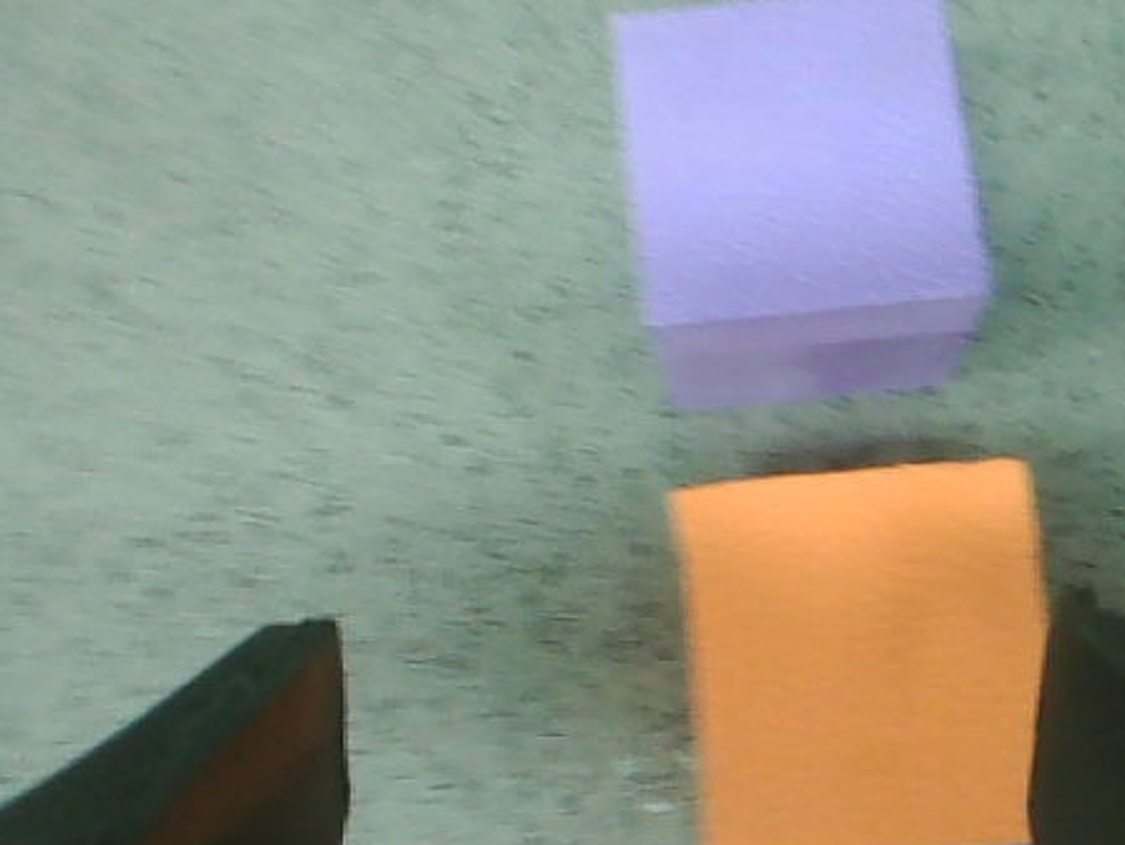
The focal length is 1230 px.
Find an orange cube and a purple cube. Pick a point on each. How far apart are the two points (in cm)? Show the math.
Orange cube: pixel (866, 604), depth: about 19.8 cm
Purple cube: pixel (816, 266), depth: about 21.7 cm
Offset in the image plane: about 5.7 cm
Depth offset = 21.7 - 19.8 = 1.9 cm
Total distance = sqrt(offset in the image plane^2 + depth offset^2) = sqrt(5.7^2 + 1.9^2) = 6.0 cm
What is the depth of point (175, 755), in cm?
8.5
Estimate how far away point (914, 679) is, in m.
0.195
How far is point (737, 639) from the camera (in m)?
0.199
